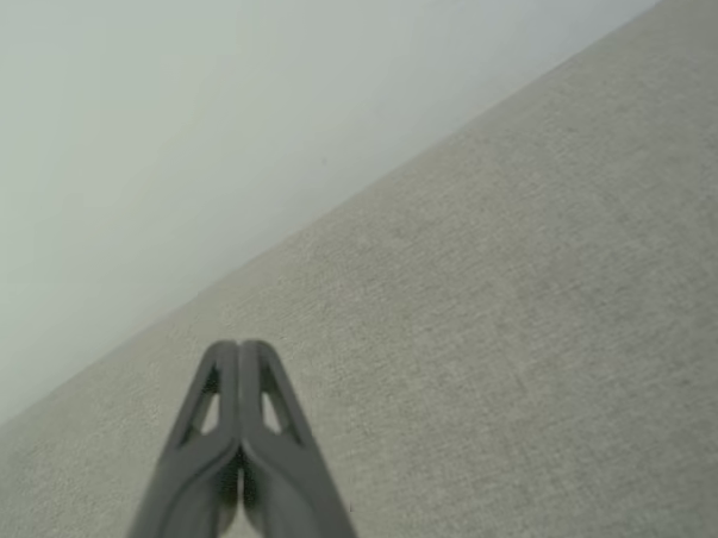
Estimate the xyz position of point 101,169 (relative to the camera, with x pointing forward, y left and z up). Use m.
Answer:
(0.581, 0.266, 0.107)

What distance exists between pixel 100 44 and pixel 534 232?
43.0cm

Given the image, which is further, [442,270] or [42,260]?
[42,260]

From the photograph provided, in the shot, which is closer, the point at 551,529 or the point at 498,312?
the point at 551,529

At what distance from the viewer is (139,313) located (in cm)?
68.2

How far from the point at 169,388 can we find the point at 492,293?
8.78 inches

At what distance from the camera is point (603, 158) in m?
0.317

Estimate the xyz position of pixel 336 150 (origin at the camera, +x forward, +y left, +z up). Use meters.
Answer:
(0.611, 0.025, 0.119)

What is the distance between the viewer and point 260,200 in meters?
0.628

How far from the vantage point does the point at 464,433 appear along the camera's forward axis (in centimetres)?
23.5

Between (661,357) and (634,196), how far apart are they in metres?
0.089

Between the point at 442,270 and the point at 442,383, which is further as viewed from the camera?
the point at 442,270

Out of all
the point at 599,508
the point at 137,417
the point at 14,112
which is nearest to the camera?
the point at 599,508

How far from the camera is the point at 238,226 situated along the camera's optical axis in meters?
0.639

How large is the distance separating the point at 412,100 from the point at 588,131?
0.918ft

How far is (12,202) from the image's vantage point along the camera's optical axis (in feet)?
1.914

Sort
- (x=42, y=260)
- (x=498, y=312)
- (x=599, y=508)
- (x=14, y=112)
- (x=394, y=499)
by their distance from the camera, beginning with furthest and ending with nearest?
(x=42, y=260)
(x=14, y=112)
(x=498, y=312)
(x=394, y=499)
(x=599, y=508)

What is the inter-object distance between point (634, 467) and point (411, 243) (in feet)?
0.589

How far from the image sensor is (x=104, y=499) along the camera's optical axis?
0.327 meters

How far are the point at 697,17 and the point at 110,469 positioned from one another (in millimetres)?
434

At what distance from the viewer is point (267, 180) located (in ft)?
2.019

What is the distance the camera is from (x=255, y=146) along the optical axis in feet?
1.953

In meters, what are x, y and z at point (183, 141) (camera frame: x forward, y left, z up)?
(0.580, 0.176, 0.131)
